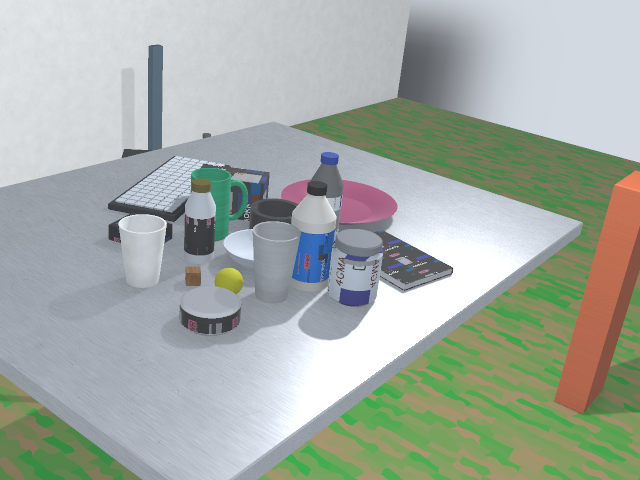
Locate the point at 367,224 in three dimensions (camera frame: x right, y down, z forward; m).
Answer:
(0.090, -0.030, 1.439)

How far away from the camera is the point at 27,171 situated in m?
3.64

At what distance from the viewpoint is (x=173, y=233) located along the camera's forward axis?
1318 millimetres

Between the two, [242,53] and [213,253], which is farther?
[242,53]

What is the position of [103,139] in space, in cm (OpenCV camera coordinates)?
(-113.1, -52.5, 394.6)

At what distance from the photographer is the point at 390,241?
134.7 cm

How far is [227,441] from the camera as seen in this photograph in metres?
0.84

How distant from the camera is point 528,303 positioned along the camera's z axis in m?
3.18

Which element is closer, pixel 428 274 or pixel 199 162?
pixel 428 274

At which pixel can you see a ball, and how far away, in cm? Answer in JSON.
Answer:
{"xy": [229, 280], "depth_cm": 111.2}

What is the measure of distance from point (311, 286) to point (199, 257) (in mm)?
192

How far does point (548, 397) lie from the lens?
257.4 cm

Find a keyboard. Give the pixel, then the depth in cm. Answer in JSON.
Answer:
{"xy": [161, 190], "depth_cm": 144.7}

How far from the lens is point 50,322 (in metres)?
1.02

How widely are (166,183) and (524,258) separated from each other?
696 millimetres

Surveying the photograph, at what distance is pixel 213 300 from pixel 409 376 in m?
1.67

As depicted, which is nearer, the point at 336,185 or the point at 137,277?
the point at 137,277

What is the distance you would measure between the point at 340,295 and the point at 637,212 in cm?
140.6

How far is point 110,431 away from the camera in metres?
0.84
